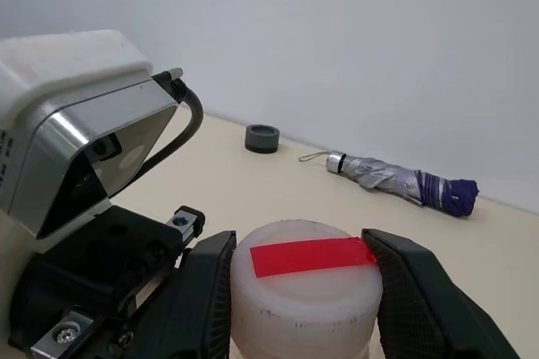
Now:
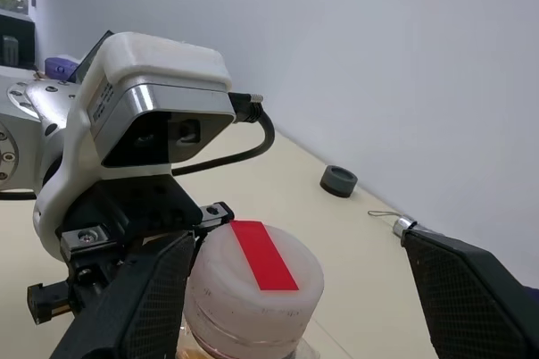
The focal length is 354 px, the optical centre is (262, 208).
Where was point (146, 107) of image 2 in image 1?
moved
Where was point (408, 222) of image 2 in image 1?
[338, 157]
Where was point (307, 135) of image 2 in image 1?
[215, 102]
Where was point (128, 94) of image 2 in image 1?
moved
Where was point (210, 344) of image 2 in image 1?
moved
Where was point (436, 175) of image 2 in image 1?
[349, 104]
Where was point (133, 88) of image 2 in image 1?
moved
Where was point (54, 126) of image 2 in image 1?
out of view
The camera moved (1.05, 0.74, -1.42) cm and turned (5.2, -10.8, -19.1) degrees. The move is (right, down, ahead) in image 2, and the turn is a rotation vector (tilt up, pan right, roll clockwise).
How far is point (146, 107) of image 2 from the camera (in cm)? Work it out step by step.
Same point in image 1: it moved, so can't triangulate
Estimated depth: about 10.8 cm
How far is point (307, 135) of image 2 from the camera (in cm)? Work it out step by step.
Same point in image 1: (215, 102)
Lens distortion: small
With the camera's turn undone = (215, 102) rotated by (-5.2, 10.8, 19.1) degrees = (312, 137)
Disparity in x = 312 - 307 = 5 px, too small to triangulate
Estimated depth: about 79.0 cm
